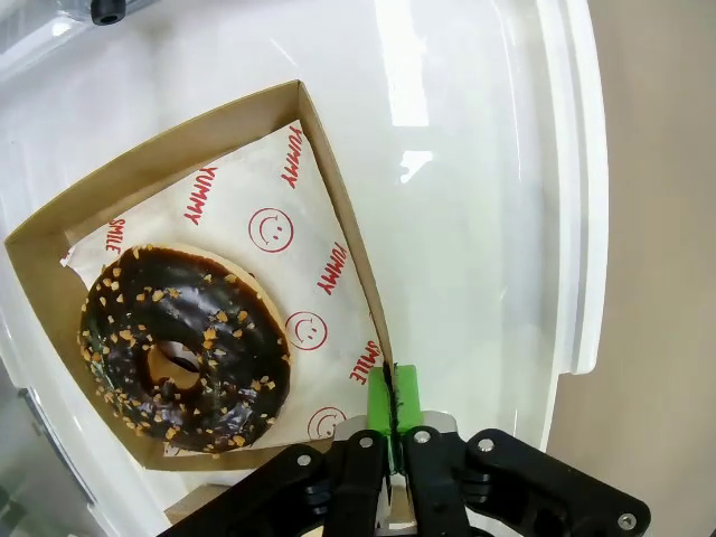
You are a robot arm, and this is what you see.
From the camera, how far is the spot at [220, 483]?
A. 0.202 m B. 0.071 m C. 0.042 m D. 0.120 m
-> A.
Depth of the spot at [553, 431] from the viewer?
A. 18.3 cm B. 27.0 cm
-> A.
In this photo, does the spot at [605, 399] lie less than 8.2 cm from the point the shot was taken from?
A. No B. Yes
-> A.
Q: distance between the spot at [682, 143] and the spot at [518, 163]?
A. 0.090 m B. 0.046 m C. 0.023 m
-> A.
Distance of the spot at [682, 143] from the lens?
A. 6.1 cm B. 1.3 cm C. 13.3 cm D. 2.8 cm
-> C.
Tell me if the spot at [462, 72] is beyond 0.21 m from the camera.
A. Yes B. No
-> B.
